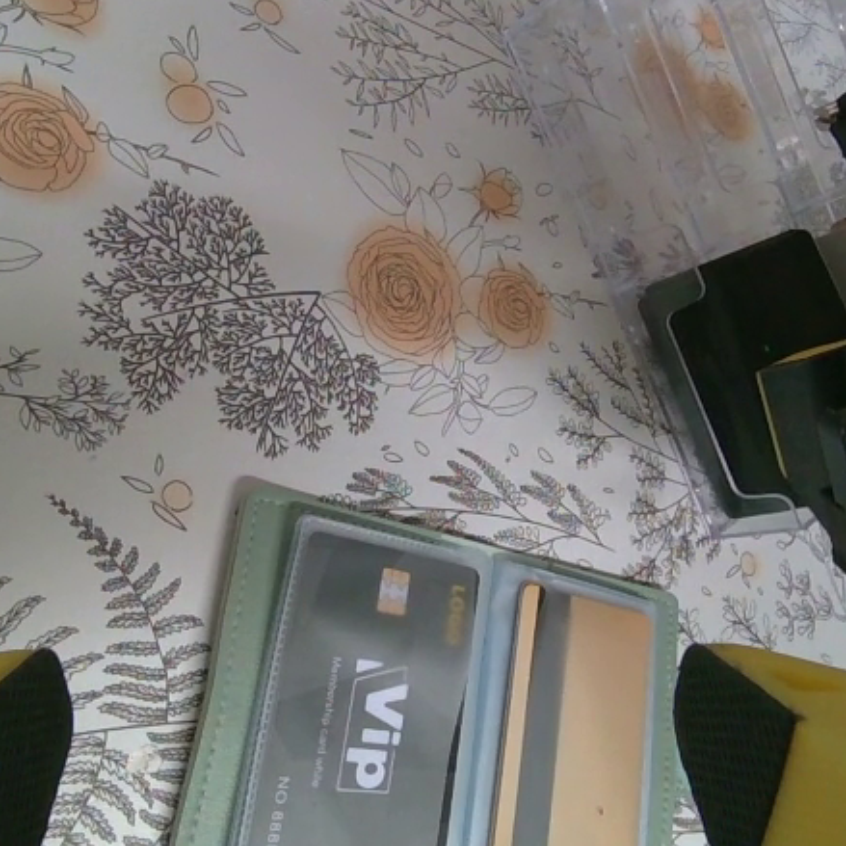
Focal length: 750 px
If a text caption were centered exactly between the dark VIP card seen at (369, 717) and the orange card seen at (600, 717), on which side of the caption would the orange card seen at (600, 717) be: left or right?
Answer:
right
If the arm picks up objects in order from the right of the image to the left, which does it grab first, the orange card seen at (600, 717) or the dark VIP card seen at (369, 717)?
Answer:
the orange card
Is a left pan the correct fix for the sage-green card holder seen at (230, 677) being off-centre?
Answer:
yes
